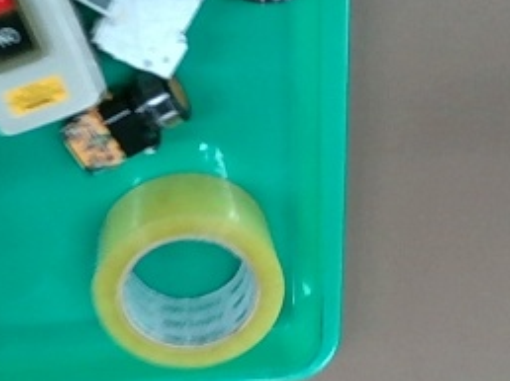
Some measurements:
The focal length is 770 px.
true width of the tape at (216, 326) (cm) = 10.4
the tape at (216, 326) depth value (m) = 0.475
